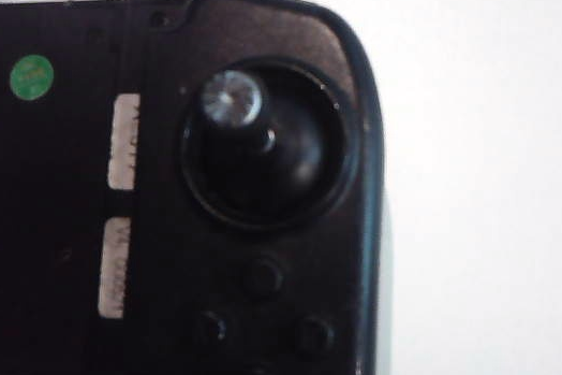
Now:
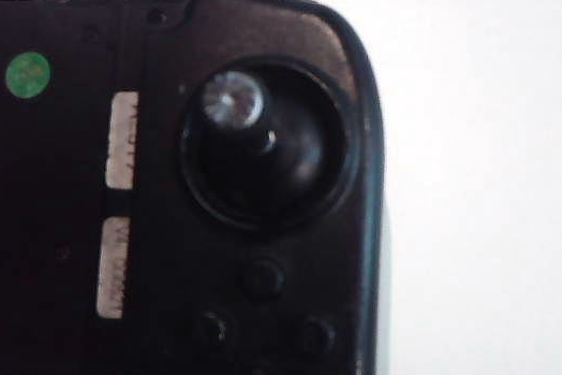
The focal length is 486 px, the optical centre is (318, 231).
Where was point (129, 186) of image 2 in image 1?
[130, 187]
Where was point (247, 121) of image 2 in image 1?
[245, 119]
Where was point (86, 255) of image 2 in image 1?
[88, 254]
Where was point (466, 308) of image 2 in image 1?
[465, 308]
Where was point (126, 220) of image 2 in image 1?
[127, 221]
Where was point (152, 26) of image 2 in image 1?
[154, 28]
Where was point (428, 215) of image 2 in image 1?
[428, 215]
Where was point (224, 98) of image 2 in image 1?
[223, 96]
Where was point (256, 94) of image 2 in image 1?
[255, 92]
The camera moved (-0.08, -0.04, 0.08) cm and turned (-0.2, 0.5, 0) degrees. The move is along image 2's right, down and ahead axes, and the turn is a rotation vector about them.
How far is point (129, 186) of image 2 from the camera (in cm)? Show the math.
Same point in image 1: (130, 187)
Lens distortion: small
Corrected for the turn = (130, 187) rotated by (0.2, -0.5, 0) degrees = (125, 185)
Shift in x = 125 - 129 = -4 px, too small to triangulate
Depth ≈ 9.7 cm
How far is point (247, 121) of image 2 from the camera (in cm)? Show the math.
Same point in image 1: (245, 119)
Lens distortion: small
Corrected for the turn = (245, 119) rotated by (0.2, -0.5, 0) degrees = (241, 117)
Shift in x = 241 - 247 = -6 px, too small to triangulate
Depth ≈ 6.4 cm
